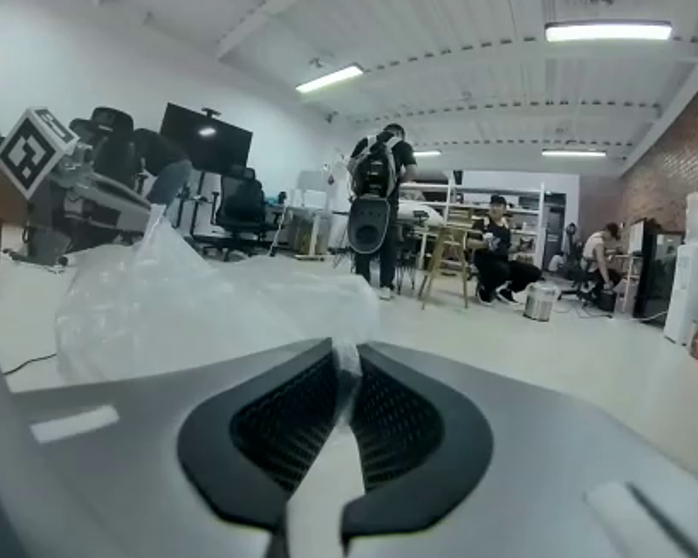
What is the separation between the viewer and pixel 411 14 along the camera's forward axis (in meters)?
1.766

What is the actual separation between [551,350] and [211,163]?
152.03 inches

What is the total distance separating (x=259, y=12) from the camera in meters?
1.833

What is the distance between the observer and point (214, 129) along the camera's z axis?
106.19 inches

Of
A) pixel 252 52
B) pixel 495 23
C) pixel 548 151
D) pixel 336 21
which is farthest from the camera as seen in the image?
pixel 548 151

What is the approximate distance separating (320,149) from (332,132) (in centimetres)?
52.9

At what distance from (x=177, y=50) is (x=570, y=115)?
578.4 centimetres

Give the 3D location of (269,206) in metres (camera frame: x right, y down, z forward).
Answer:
(-1.258, -1.110, 3.829)

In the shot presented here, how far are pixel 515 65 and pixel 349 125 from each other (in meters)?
3.609

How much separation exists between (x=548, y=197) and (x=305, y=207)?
15.922 ft

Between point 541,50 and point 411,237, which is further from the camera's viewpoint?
point 411,237

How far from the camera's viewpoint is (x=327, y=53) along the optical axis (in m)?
2.658

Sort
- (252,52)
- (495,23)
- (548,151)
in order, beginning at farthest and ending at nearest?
(548,151) > (252,52) > (495,23)

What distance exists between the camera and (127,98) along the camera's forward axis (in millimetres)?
2036

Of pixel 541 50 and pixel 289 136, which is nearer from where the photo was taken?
pixel 541 50

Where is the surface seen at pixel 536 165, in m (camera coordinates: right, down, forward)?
(3.748, -2.072, 4.099)

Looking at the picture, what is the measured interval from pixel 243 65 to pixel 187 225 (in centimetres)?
262.4

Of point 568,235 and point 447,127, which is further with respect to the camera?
point 447,127

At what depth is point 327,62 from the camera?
2.870 metres

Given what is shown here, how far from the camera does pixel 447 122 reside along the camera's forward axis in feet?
12.806

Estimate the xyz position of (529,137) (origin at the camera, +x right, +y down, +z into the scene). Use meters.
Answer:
(3.562, -2.565, 3.898)

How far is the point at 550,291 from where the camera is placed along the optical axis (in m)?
2.009

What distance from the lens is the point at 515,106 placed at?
120.04 inches
